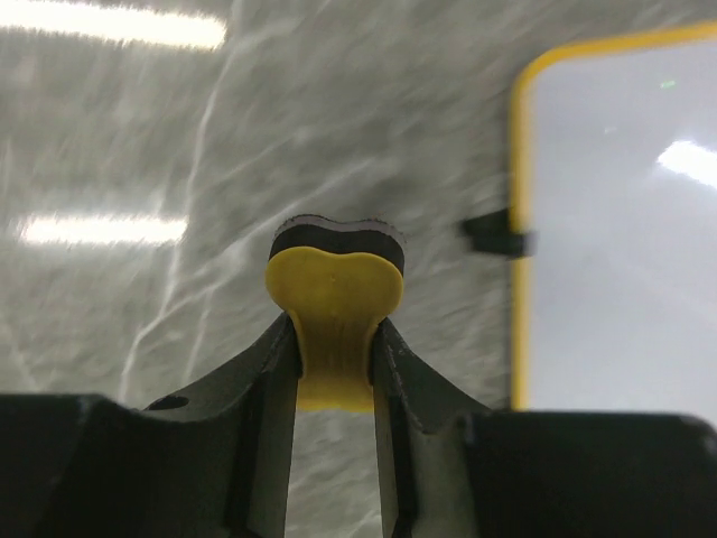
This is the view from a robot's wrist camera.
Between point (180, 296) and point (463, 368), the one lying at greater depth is point (463, 368).
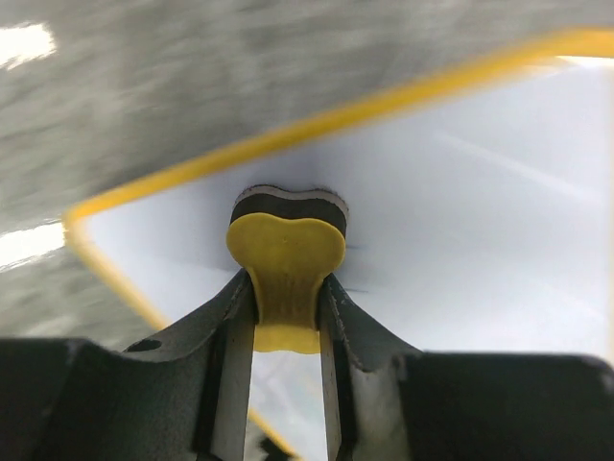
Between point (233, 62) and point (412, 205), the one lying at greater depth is point (233, 62).
